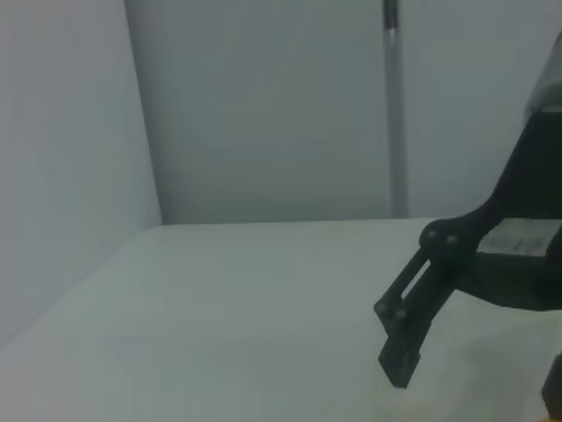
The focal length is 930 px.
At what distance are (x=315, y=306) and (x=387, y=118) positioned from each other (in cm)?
24.8

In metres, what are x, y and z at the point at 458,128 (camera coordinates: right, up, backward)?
(0.159, 0.074, -0.867)

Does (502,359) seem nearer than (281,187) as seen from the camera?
Yes

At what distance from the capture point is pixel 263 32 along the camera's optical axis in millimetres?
881

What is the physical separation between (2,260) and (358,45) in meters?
0.38

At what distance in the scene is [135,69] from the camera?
0.91m

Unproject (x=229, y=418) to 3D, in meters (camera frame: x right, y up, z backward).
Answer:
(-0.030, -0.124, -0.552)

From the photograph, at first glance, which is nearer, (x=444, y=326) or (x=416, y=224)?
(x=444, y=326)

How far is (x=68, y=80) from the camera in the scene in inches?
30.51

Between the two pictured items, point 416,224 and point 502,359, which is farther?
point 416,224

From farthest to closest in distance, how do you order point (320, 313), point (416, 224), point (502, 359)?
point (416, 224)
point (320, 313)
point (502, 359)

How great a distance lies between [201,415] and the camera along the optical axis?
559mm

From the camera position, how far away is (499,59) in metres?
0.84

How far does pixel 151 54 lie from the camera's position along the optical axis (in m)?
0.92

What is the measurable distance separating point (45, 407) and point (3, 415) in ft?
0.09

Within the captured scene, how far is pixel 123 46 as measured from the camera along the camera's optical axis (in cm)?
87.6

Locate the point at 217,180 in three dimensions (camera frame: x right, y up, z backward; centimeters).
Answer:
(-6.4, 3.1, -94.3)

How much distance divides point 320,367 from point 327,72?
1.174 feet

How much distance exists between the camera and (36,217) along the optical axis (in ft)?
2.37

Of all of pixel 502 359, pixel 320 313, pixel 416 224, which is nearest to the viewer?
pixel 502 359

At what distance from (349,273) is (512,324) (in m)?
0.16

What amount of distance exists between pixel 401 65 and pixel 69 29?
29.3cm

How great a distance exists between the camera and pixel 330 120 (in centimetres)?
89.3
